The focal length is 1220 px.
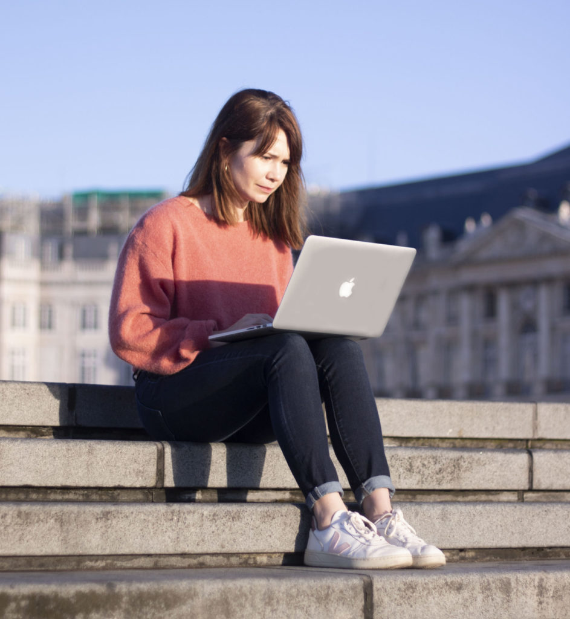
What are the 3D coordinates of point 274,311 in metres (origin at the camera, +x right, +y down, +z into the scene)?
(-0.03, 0.00, 3.98)

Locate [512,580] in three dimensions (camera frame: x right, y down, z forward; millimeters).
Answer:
(601, 714, 3213)

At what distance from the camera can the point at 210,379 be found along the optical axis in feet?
11.3

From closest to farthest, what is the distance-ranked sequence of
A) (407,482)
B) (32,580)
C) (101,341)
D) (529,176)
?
(32,580) < (407,482) < (529,176) < (101,341)

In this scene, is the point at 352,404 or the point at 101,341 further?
the point at 101,341

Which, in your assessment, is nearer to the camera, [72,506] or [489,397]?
[72,506]

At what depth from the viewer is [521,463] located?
4.21 metres

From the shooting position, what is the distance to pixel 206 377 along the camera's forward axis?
3465 mm

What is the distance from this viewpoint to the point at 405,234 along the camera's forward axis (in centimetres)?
5069

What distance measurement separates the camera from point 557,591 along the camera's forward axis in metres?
3.27

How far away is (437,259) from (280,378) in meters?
46.5

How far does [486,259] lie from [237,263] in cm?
4467

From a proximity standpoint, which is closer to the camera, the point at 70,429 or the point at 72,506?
the point at 72,506

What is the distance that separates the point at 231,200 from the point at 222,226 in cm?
9

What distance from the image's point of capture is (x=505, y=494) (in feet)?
13.8

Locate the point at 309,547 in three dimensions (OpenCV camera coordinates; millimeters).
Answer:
(67, 657, 3354)

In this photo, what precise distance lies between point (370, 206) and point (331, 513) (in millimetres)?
50164

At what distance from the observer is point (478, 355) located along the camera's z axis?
48.5 meters

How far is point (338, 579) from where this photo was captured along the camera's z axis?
9.82ft

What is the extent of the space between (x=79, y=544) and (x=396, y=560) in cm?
83

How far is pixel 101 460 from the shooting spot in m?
3.48

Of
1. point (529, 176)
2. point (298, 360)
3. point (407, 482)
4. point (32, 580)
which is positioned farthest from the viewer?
point (529, 176)

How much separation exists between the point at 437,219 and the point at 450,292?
10.2 ft
